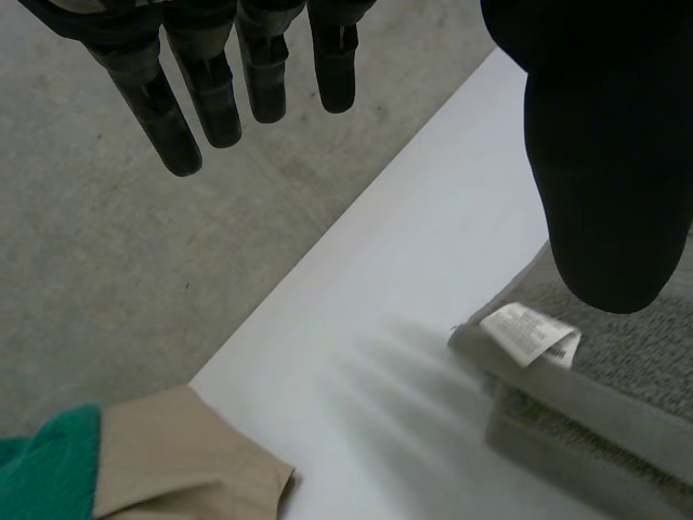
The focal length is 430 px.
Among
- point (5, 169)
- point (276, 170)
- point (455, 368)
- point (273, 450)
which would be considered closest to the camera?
point (455, 368)

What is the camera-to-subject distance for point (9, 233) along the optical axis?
0.527m

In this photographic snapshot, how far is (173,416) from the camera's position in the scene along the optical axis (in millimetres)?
376

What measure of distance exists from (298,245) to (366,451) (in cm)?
44.3

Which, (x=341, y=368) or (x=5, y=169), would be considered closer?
(x=341, y=368)

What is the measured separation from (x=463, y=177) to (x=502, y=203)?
0.104 meters

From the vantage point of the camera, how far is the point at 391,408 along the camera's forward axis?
29.1 centimetres

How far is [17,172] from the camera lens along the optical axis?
0.523m

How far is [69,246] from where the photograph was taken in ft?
1.822

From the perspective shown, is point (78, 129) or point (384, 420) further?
point (78, 129)

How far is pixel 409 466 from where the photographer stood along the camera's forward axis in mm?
248

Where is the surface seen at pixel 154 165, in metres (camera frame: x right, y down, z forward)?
(-0.268, -0.136, 0.586)

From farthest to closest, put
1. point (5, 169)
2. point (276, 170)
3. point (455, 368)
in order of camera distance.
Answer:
point (276, 170) > point (5, 169) > point (455, 368)

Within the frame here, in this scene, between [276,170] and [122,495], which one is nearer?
[122,495]

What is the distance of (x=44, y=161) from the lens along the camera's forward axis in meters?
0.534

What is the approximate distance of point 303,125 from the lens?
666 mm

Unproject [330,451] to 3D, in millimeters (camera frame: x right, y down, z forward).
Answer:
(-12, 134, 302)

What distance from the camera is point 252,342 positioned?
563 mm

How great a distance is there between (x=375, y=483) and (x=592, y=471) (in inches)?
4.91

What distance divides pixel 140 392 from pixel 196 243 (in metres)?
0.231

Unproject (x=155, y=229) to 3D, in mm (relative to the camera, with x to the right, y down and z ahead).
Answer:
(-270, -49, 595)

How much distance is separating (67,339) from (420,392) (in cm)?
51.0

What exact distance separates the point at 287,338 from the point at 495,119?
37.1 centimetres
